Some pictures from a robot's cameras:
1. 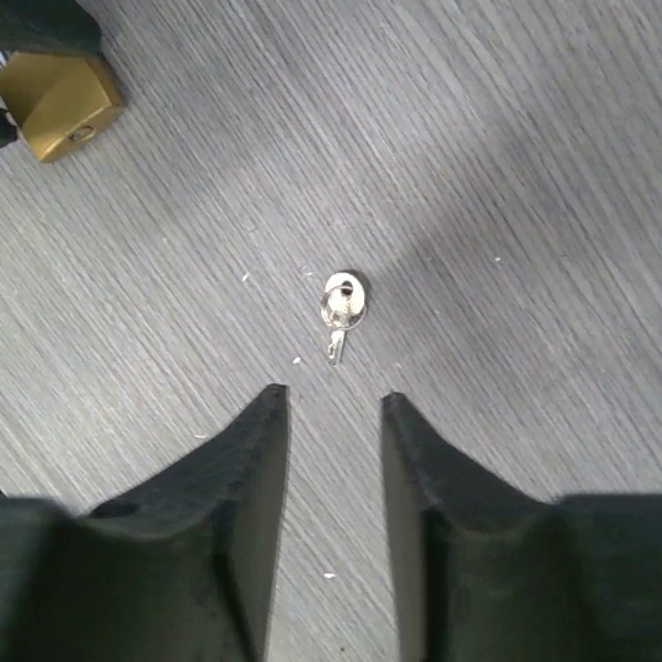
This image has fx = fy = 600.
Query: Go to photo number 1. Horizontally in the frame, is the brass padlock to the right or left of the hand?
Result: left
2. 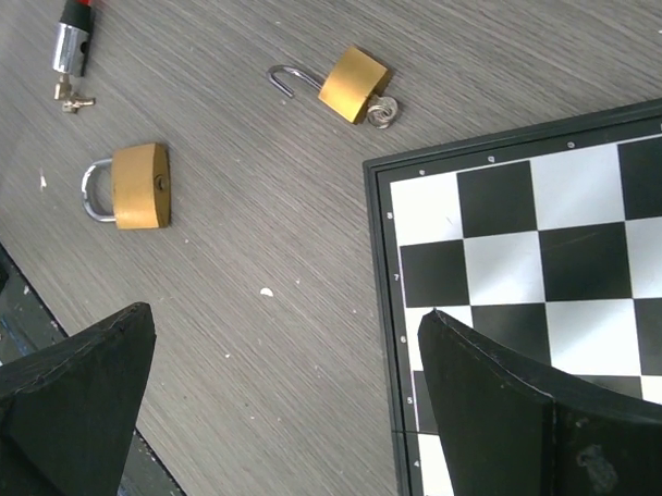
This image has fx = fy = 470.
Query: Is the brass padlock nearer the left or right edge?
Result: left
